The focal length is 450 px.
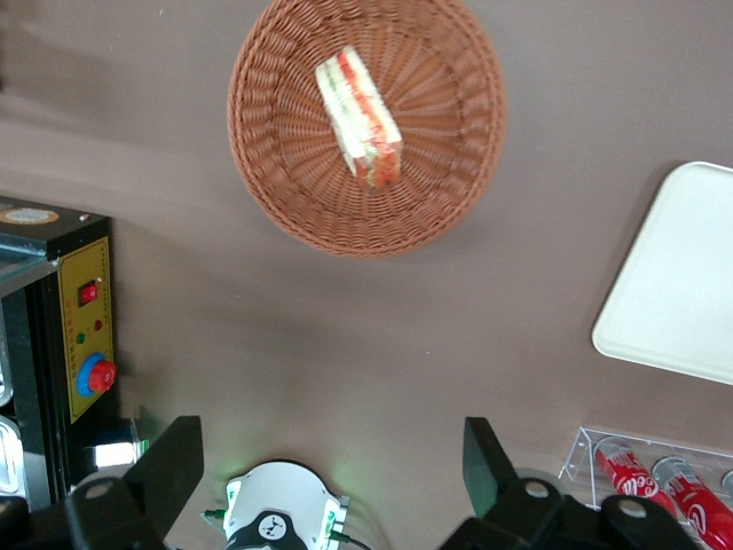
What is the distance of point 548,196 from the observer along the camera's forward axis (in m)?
0.538

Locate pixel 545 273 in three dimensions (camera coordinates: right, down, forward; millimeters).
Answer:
(228, -10, 574)

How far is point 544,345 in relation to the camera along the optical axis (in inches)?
24.06

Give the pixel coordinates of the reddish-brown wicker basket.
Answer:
[446, 185]

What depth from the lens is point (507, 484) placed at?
0.111 meters

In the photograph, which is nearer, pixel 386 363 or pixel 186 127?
pixel 186 127

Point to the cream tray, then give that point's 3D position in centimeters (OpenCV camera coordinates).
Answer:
(679, 288), at (40.1, 0.9, 57.1)

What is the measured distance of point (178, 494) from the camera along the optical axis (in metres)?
0.130

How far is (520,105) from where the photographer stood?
50.3 centimetres

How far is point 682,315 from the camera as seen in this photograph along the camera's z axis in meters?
0.585

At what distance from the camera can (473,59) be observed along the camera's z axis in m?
0.450

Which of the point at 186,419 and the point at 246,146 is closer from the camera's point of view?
the point at 186,419

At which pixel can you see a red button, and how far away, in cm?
(88, 293), 54.9 cm

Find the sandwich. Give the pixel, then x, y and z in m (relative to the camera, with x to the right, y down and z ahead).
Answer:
(359, 117), at (-0.010, -0.154, 0.418)

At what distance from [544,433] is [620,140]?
422mm

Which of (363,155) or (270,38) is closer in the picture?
(363,155)

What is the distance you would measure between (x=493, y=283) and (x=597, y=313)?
0.148 m

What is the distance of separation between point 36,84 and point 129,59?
121 mm

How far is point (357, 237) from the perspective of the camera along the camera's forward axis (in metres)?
0.532

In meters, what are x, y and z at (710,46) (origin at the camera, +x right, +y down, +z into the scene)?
(0.362, -0.249, 0.472)

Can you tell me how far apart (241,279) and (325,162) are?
0.199 m
